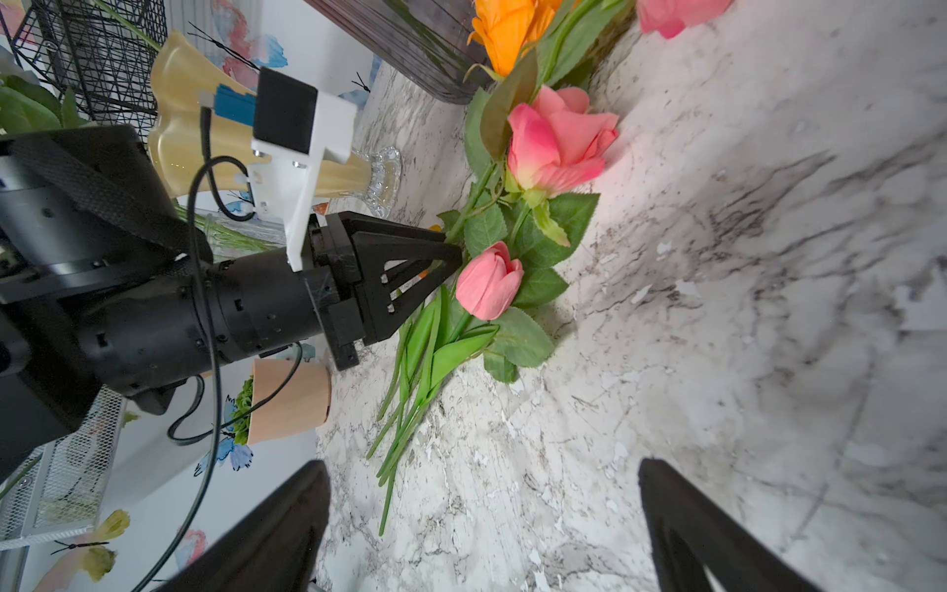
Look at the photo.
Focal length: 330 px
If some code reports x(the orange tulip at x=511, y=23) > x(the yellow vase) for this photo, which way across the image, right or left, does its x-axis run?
right
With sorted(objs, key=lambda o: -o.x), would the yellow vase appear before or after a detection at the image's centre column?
after
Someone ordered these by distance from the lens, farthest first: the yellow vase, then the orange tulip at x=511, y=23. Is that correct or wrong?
correct
